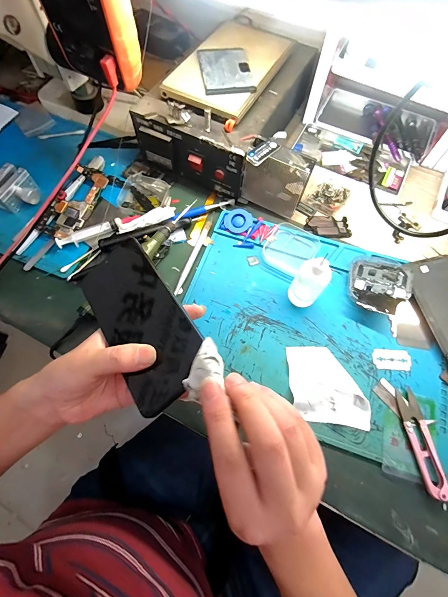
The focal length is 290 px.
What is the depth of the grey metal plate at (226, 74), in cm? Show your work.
Opposite edges: (200, 71), (251, 71)
Physical size ≈ 6.6 cm
Size in the image = 251 − 200 = 51 px
Distance = focal length × physical size ÷ size in the image = 290 × 6.6 ÷ 51 = 37.5 cm
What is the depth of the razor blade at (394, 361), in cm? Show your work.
Opposite edges: (372, 359), (411, 361)
Physical size ≈ 4.5 cm
Size in the image = √((411 − 372)² + (361 − 359)²) = 39 px
Distance = focal length × physical size ÷ size in the image = 290 × 4.5 ÷ 39 = 33.5 cm
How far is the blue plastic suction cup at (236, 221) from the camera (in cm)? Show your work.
Opposite edges: (223, 220), (253, 220)
Physical size ≈ 4.2 cm
Size in the image = 253 − 223 = 30 px
Distance = focal length × physical size ÷ size in the image = 290 × 4.2 ÷ 30 = 40.6 cm
